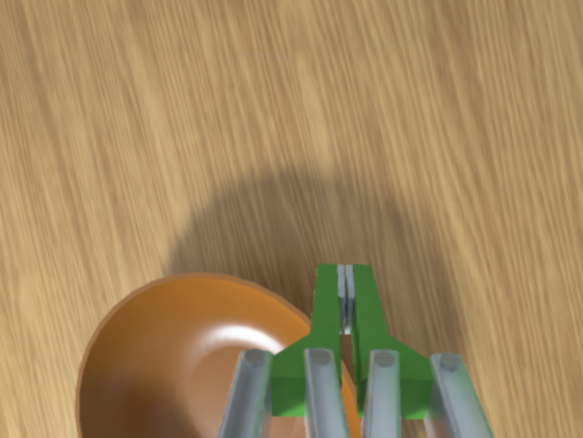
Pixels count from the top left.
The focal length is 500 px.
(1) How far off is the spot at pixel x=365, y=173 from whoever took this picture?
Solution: about 283 mm
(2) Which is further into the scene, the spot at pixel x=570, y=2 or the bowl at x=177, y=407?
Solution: the bowl at x=177, y=407
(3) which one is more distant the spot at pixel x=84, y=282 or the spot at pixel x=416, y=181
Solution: the spot at pixel x=84, y=282
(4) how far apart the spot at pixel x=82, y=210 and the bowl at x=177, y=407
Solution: about 145 mm
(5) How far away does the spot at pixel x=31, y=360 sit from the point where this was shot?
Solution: about 364 mm
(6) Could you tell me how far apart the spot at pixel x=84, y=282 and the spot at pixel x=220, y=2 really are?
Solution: about 201 mm
